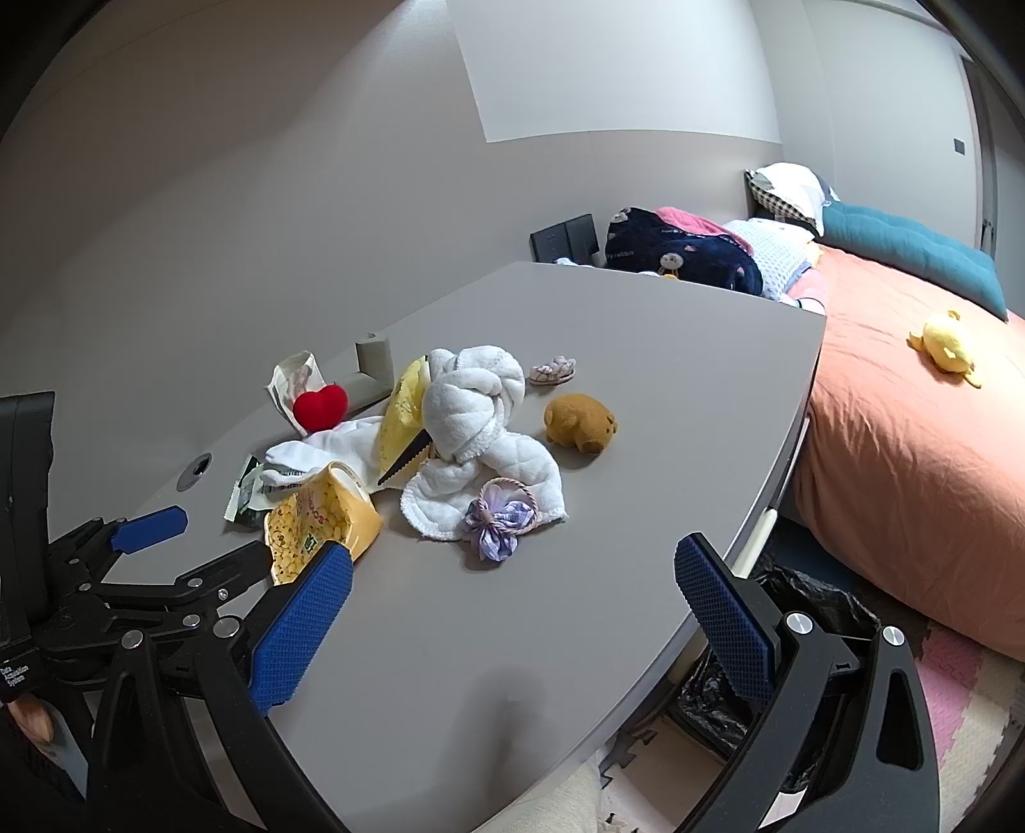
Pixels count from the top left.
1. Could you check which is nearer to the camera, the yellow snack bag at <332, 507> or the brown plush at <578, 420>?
The yellow snack bag.
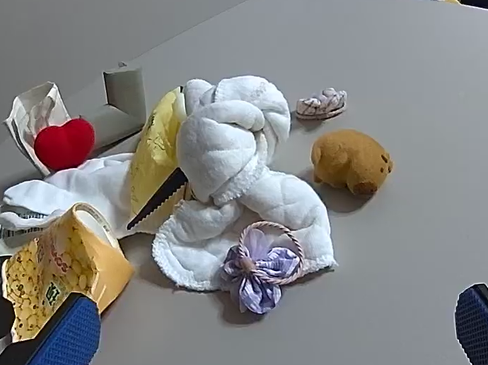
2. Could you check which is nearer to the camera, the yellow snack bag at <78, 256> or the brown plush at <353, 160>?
The yellow snack bag.
